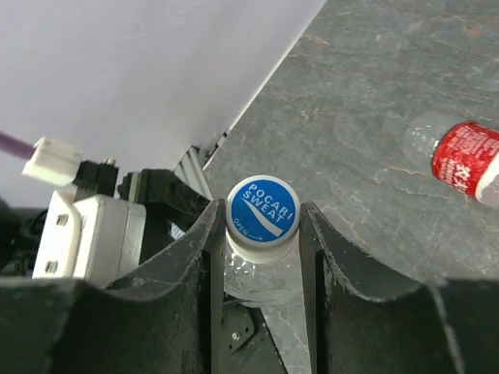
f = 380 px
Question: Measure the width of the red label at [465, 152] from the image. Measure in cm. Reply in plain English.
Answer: The real-world width of the red label at [465, 152] is close to 4.5 cm.

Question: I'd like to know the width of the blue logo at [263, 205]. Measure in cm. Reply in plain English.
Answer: From the image, the width of the blue logo at [263, 205] is estimated at 2.4 cm.

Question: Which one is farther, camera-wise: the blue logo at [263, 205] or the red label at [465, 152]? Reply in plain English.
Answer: Between the blue logo at [263, 205] and the red label at [465, 152], the greater distance from the camera belongs to the red label.

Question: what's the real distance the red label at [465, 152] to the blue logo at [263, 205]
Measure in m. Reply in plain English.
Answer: The direct distance between the red label at [465, 152] and the blue logo at [263, 205] works out to 0.251 m.

